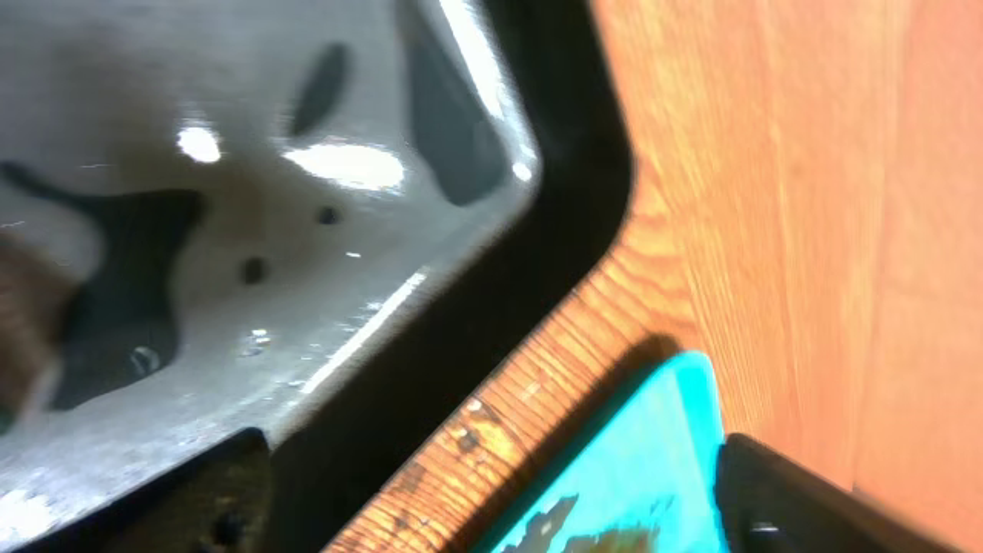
[INFO] left-right and up-down from the tool axis to the turquoise tray at (645, 463): right: 9.8 centimetres and down: 17.3 centimetres
